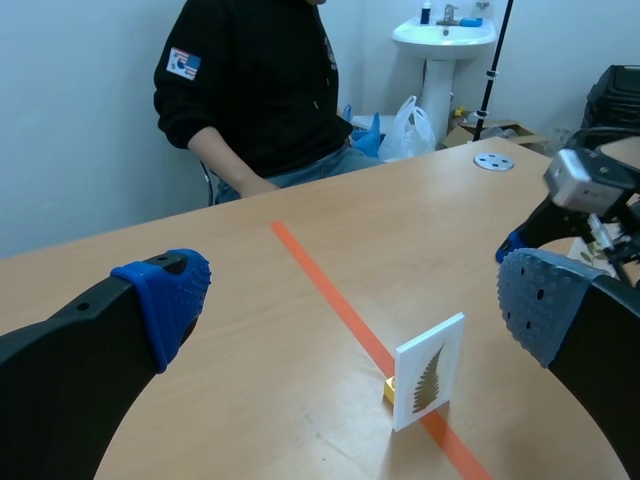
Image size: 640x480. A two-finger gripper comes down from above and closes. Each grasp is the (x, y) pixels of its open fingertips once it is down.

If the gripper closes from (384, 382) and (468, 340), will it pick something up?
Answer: Yes

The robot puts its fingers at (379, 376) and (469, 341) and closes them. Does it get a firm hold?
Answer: Yes

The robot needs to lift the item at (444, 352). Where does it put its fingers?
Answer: [[402, 335], [455, 385]]

